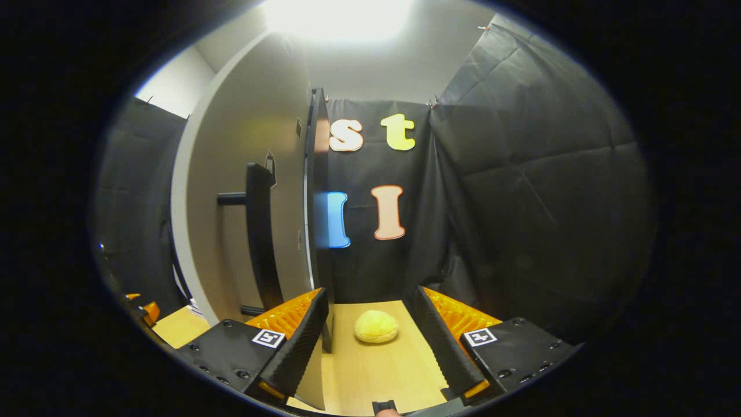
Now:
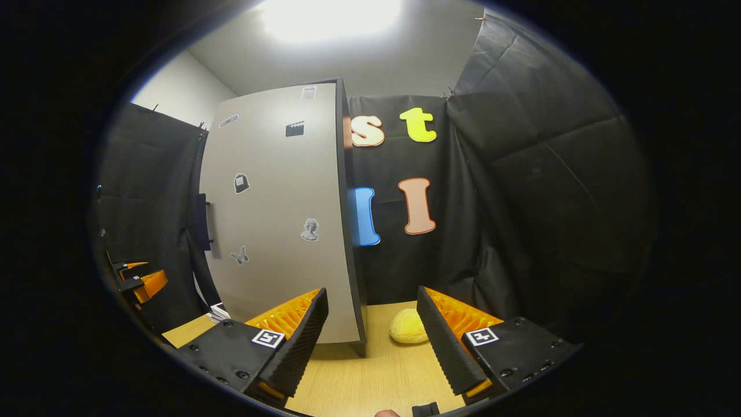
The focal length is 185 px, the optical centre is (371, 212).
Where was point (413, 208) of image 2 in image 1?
[383, 215]
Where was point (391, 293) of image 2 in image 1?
[358, 294]
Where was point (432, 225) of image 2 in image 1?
[401, 231]
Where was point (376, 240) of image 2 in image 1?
[346, 243]
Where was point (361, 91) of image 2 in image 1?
[347, 94]
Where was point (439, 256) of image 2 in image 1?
[407, 261]
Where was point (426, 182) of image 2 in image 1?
[399, 190]
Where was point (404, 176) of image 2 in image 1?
[378, 183]
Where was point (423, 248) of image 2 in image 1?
[391, 253]
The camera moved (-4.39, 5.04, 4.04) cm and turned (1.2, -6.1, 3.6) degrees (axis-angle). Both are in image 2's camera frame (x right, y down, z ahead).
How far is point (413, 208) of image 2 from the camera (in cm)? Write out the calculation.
Match in image 1: (383, 215)
Lens distortion: small
Corrected for the turn = (383, 215) rotated by (-1.2, 6.1, -3.6) degrees = (403, 218)
Disparity in x = 403 - 413 = -10 px
Pixels from centre = 403 - 371 = 32 px
Depth = (focal length * move right - pixels from centre * move ahead) / disparity = (185 * (-4.39) - 32 * 4.04) / (-10) = (-812.15 - 129.28) / (-10) = -941.43 / (-10) = 94.1 cm
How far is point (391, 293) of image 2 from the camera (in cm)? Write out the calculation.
Match in image 1: (358, 294)
Lens distortion: too large to triangulate
Estimated depth ≈ 93.0 cm
